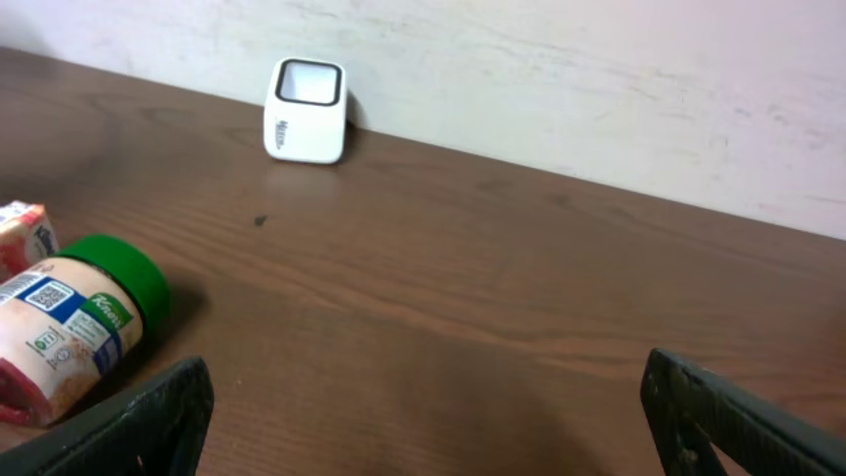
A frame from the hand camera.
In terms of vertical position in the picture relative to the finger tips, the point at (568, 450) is further down.
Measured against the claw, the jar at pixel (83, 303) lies left.
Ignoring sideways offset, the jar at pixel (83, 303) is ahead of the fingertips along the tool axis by 104 mm.
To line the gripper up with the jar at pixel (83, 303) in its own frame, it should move 167 mm left and 46 mm down.
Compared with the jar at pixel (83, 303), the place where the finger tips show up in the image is lower.
